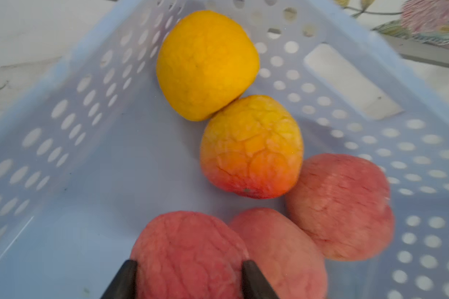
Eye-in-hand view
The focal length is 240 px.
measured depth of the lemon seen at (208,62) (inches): 5
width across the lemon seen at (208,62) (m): 0.06
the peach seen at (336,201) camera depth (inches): 6
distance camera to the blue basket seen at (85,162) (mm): 153
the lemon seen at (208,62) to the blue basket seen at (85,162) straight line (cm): 9
